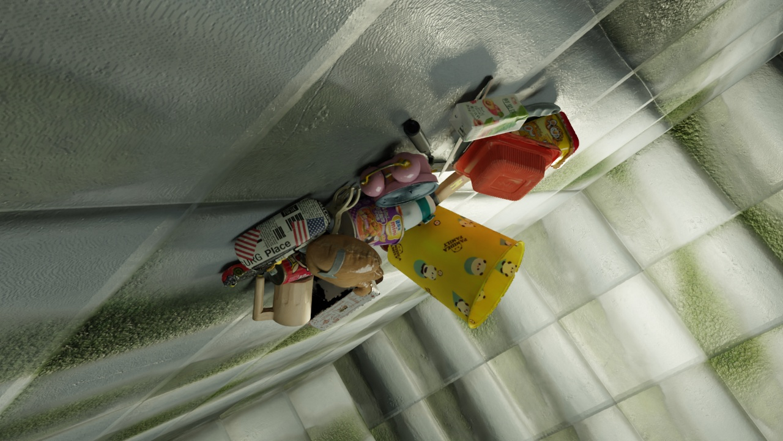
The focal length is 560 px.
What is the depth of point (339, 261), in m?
0.97
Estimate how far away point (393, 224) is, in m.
1.17
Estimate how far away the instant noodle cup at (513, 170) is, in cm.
117.2
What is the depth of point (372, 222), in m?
1.02
